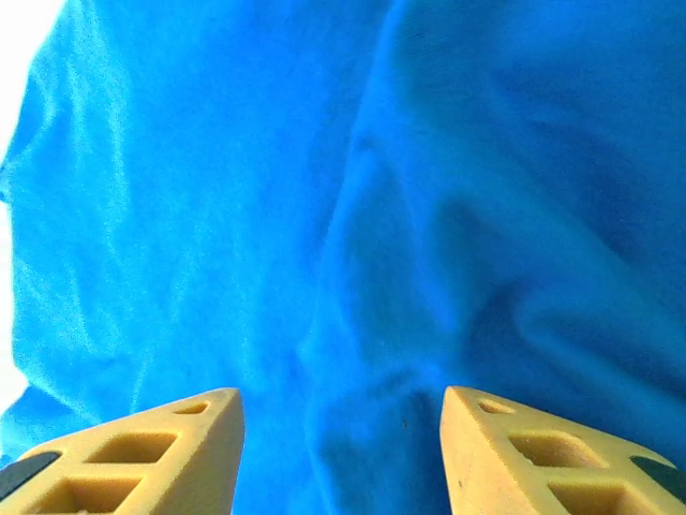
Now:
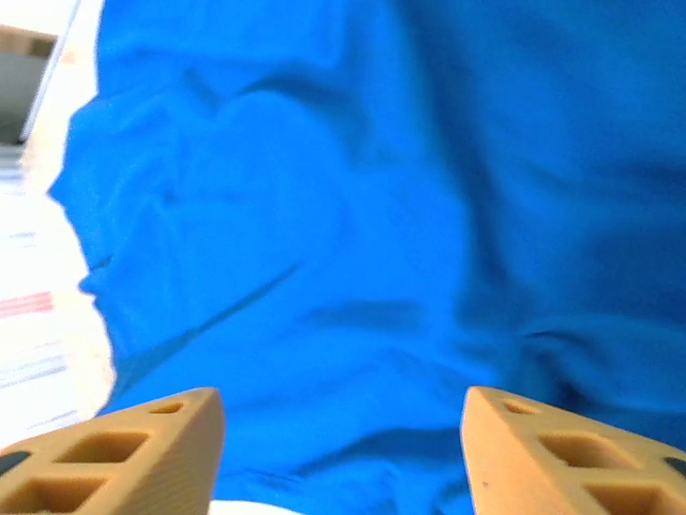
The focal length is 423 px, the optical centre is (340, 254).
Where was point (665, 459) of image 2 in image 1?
on the gripper
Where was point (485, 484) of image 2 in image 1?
on the gripper
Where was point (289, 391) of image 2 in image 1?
out of view
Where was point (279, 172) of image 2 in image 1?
out of view
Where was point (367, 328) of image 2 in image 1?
out of view
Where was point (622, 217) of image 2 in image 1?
out of view
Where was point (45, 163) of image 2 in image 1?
out of view
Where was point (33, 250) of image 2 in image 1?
out of view
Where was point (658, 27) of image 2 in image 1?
out of view
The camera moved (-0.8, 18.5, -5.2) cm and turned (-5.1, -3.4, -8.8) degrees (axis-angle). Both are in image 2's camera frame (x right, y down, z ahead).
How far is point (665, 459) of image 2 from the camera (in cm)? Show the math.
Match in image 1: it moves with the camera, so can't triangulate
Depth ~ 6.3 cm
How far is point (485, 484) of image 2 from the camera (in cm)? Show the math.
Match in image 1: it moves with the camera, so can't triangulate
Depth ~ 8.2 cm
